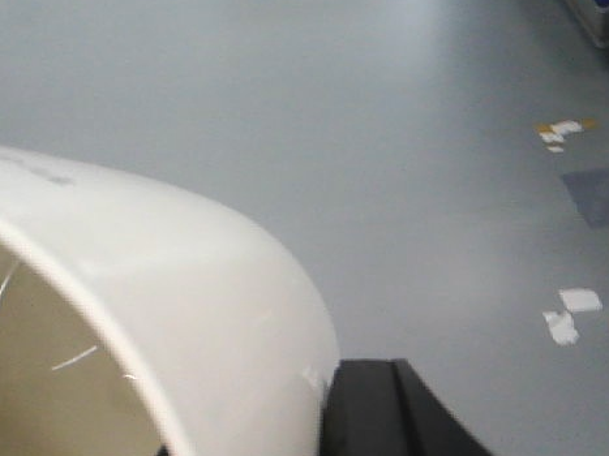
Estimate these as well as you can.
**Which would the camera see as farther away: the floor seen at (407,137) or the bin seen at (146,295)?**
The floor

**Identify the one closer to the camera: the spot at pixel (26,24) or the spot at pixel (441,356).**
The spot at pixel (441,356)

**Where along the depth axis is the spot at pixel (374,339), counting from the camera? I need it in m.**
1.27 meters

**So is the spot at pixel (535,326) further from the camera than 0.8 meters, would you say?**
Yes

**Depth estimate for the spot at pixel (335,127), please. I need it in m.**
1.69 meters

